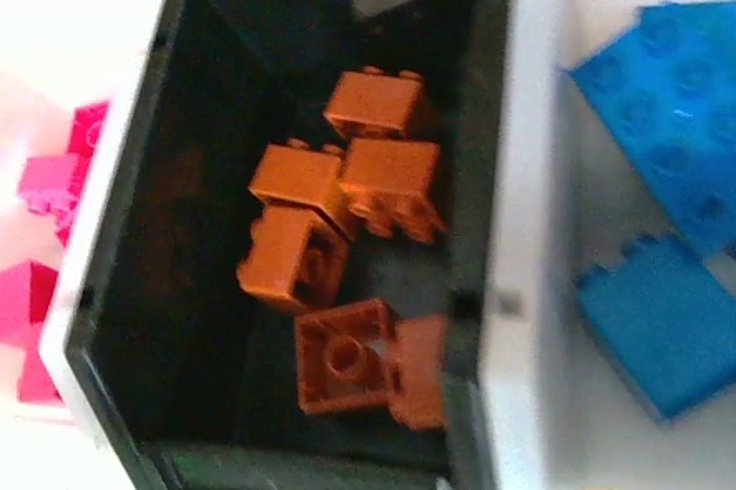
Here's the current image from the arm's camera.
Should the orange lego located at [293, 266] go down or up in the frame in order to reach the orange brick located at [296, 175]? up
Tell me the move, in the camera's own directions (left/right, up/down, forward/back), that brings the orange brick located at [296, 175] to where the blue lego located at [680, 339] is. (in millimetres) Use signs: + is right and up and forward. (105, -53, -66)
Based on the image, is the blue lego located at [680, 339] more than 69mm across? No.
Could you check if the orange lego located at [293, 266] is to the left or right of the blue lego located at [680, 339] in this image? left
